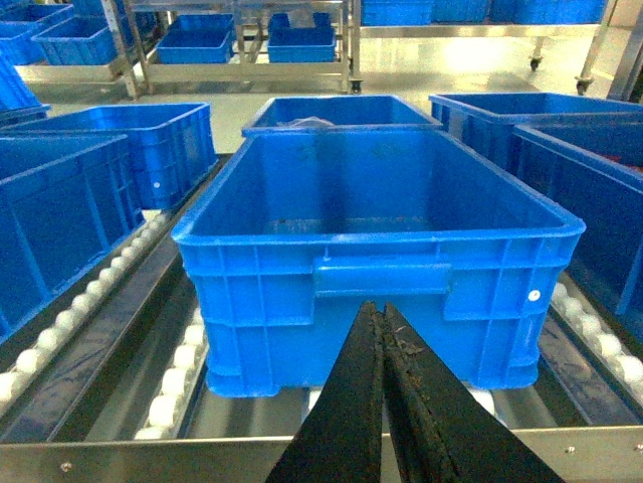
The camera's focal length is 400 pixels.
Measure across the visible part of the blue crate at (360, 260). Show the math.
Actual size ≈ 30.8 cm
Endpoints: (185, 266), (570, 253)
Apparent size = √((570 - 185)² + (266 - 253)²) = 385 px
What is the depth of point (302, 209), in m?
0.730
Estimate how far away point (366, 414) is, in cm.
6.8
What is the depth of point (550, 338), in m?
0.432
